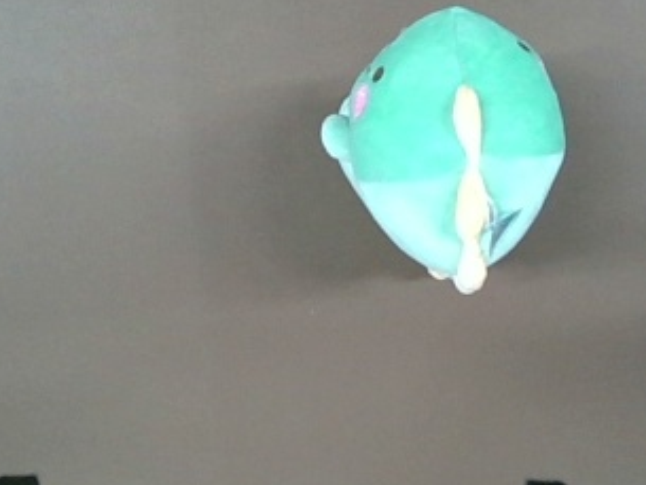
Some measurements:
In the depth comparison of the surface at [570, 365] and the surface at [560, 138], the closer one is the surface at [560, 138].
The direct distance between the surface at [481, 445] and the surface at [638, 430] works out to 108 mm.
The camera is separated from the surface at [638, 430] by 563 mm.
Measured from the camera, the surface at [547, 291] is 549 mm away.
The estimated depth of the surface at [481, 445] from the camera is 571 mm.
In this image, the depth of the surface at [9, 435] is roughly 589 mm.
